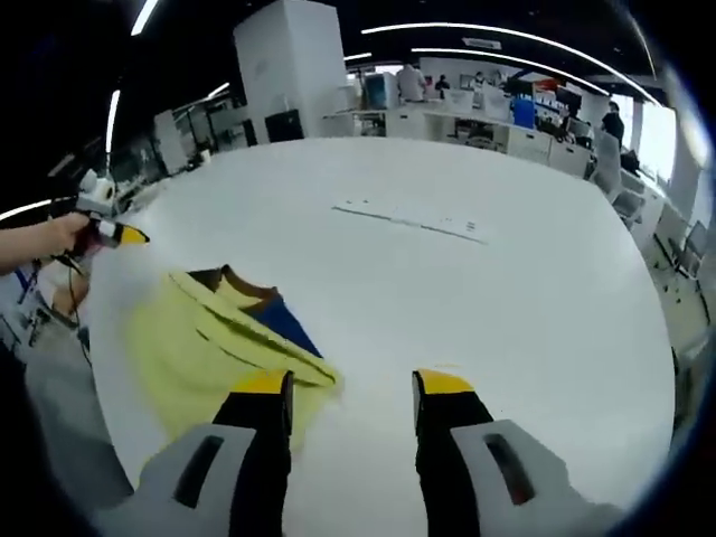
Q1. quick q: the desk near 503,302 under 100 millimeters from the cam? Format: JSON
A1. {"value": false}

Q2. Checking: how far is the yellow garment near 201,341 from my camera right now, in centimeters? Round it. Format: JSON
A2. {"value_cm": 24}

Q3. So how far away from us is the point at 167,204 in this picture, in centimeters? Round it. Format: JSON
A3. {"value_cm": 77}

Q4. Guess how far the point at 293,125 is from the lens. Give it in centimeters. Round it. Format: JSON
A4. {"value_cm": 232}

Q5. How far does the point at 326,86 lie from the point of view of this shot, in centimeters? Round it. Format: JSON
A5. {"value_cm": 235}

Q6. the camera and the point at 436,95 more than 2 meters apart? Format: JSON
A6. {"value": true}

